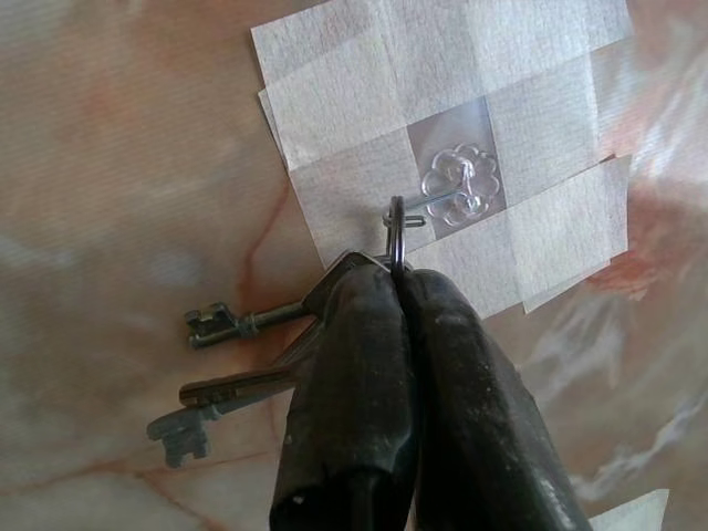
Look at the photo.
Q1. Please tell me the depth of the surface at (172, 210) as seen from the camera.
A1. Around 11.3 centimeters.

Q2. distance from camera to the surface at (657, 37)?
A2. Around 13.0 centimeters.

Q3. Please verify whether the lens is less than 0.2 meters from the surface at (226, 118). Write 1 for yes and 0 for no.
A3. 1

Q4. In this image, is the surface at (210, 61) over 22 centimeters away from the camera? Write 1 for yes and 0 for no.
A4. 0

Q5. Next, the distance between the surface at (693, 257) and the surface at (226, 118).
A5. Around 17.1 centimeters.

